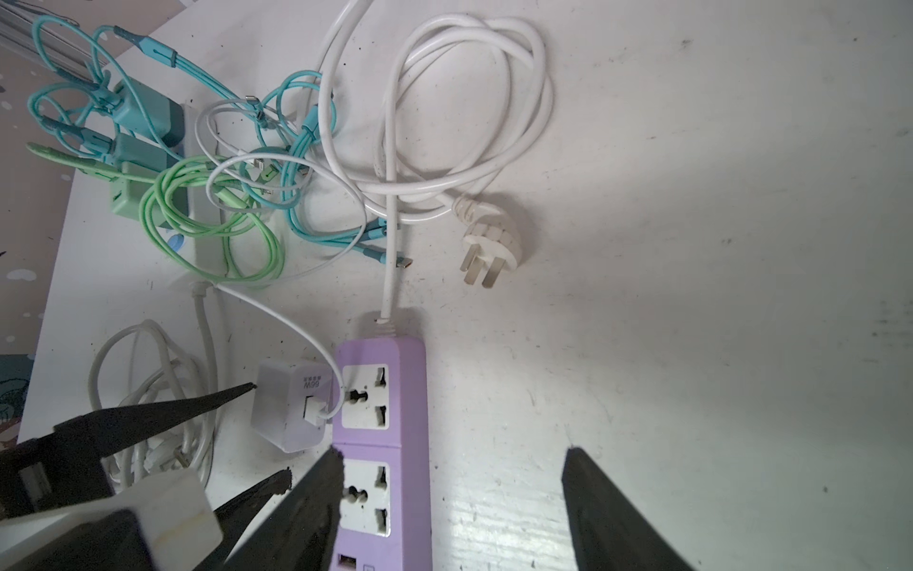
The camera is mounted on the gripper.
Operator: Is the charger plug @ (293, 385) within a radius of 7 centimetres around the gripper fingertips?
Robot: No
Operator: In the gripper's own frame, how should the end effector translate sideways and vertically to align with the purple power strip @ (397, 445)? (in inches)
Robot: Left: 1.2 inches; down: 2.6 inches
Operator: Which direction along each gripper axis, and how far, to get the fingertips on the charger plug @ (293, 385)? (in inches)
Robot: Left: 4.0 inches; down: 2.3 inches; forward: 3.6 inches
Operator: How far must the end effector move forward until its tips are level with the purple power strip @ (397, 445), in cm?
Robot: Approx. 5.6 centimetres
